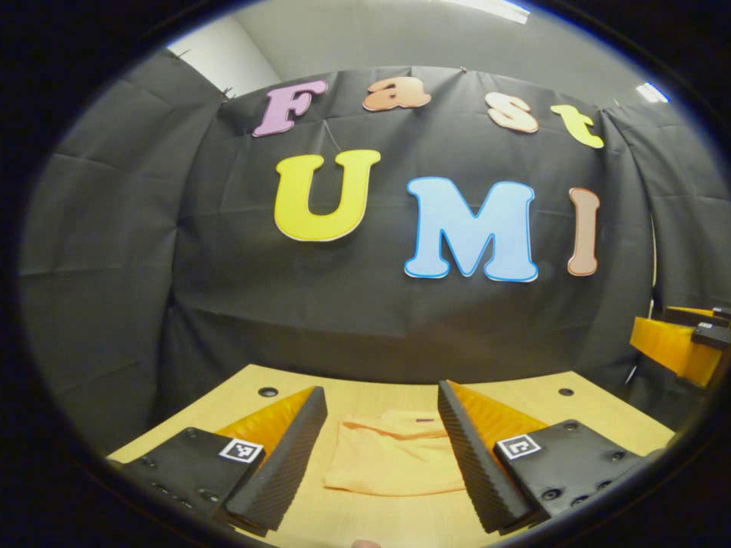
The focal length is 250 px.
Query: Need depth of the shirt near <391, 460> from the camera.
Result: 0.330 m
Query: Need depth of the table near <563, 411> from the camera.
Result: 0.364 m
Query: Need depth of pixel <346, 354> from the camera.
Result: 0.693 m
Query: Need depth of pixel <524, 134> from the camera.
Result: 0.597 m
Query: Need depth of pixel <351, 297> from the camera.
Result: 0.694 m
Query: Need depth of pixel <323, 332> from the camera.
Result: 0.704 m
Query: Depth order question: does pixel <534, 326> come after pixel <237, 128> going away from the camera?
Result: no
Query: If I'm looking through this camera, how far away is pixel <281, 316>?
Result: 0.726 m
